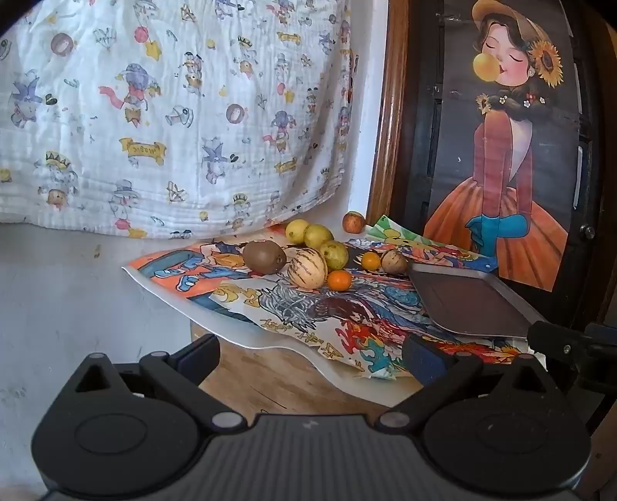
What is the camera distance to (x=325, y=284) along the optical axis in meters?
0.402

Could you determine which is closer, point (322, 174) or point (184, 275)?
point (184, 275)

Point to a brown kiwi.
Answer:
(264, 257)

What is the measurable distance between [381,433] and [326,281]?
1.100 ft

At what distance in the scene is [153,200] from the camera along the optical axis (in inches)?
13.37

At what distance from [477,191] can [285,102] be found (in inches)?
30.83

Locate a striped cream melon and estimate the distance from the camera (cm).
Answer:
(307,268), 35.9 cm

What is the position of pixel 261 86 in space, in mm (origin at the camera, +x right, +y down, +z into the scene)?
(-86, -319, 428)

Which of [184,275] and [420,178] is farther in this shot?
[420,178]

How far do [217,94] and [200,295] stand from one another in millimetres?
304

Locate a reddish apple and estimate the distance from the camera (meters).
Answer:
[354,222], 0.818 meters

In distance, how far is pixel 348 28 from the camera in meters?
0.606

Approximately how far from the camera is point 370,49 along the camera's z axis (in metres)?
0.765

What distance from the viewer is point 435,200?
994 millimetres

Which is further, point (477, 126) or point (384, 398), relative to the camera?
point (477, 126)

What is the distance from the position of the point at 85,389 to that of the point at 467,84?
124.6 cm

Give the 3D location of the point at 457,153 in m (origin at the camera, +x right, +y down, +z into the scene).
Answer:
(0.549, -0.425, 0.906)

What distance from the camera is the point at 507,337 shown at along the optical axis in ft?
0.932

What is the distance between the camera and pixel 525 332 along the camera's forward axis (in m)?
0.301

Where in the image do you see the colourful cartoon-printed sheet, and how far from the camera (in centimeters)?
(270,305), 28.6 centimeters

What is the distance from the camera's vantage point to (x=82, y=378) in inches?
2.49
